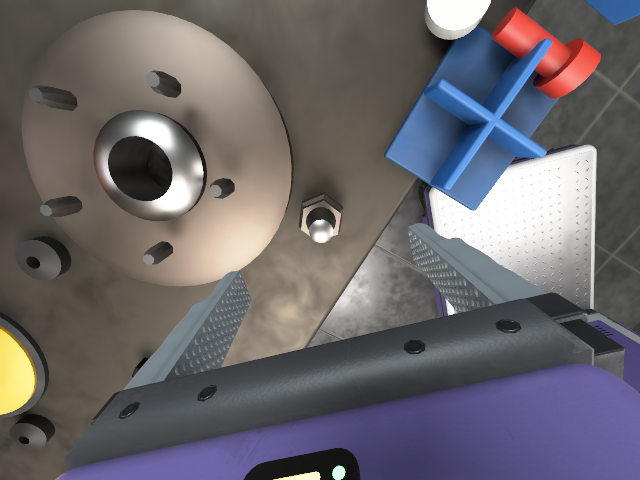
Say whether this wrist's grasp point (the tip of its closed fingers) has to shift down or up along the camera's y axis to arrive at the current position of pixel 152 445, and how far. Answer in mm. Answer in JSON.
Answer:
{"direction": "down", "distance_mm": 27}

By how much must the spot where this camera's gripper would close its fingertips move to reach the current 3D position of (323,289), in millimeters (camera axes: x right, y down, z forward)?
(0, 45, 165)

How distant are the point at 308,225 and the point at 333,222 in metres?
0.025

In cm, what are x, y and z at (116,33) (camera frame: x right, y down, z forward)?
(-17.3, -17.5, 24.1)

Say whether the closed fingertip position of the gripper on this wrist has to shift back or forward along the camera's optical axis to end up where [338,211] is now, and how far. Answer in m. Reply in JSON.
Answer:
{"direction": "forward", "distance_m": 0.102}

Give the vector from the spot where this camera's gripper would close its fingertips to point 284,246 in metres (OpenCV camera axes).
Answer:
(-0.046, -0.009, 0.148)

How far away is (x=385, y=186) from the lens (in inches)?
12.28

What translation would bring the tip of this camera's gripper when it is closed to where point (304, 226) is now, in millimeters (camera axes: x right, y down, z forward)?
(-20, -30, 105)

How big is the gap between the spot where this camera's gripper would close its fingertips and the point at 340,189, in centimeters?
14.8

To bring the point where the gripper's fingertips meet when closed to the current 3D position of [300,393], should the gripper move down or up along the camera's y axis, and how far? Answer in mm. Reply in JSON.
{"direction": "down", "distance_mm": 16}

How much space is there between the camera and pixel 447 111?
28.0 centimetres

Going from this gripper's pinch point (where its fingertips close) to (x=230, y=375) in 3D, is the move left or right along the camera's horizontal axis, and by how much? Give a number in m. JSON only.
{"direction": "left", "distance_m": 0.027}

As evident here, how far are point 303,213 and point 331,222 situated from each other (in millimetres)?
34

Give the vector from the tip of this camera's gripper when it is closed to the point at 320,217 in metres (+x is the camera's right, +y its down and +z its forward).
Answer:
(-0.004, -0.037, 0.075)

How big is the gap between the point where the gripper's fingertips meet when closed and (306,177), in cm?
15.1

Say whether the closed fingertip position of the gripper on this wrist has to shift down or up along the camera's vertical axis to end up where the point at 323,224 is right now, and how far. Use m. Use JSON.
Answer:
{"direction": "up", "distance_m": 0.030}

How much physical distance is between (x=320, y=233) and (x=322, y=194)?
0.065m

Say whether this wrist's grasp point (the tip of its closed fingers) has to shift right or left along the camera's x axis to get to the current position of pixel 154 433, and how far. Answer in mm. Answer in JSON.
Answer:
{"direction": "left", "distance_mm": 40}

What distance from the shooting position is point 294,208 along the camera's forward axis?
0.319 meters

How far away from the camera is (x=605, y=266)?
1.188m
